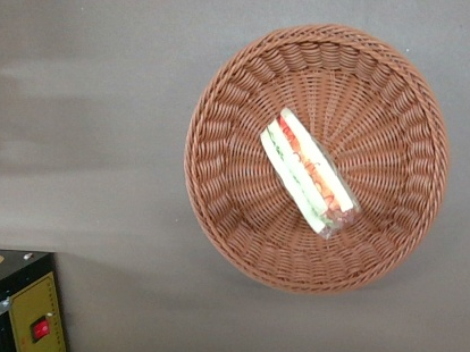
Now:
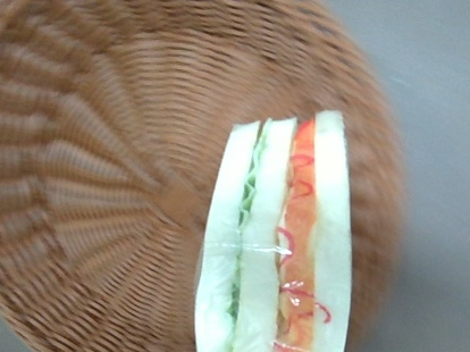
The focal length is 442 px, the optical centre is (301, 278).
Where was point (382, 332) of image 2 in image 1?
[450, 192]
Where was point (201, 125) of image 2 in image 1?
[310, 121]
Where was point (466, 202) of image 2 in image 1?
[469, 98]
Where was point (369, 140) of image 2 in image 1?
[414, 88]
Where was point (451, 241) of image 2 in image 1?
[469, 123]
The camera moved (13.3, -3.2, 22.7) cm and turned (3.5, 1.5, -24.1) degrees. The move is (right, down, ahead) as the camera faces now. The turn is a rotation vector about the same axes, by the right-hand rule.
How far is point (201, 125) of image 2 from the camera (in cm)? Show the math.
Match in image 1: (310, 121)
Lens distortion: small
With the camera's turn undone = (310, 121) rotated by (-3.5, -1.5, 24.1) degrees = (355, 165)
Shift in x = 355 − 201 = 154 px
Pixels from centre = 355 − 301 = 54 px
Depth = (focal length × move right − pixels from centre × move ahead) ÷ shift = (442 × 13.3 − 54 × 22.7) ÷ 154 = (5878.6 − 1225.8) ÷ 154 = 4652.8 ÷ 154 = 30.2 cm
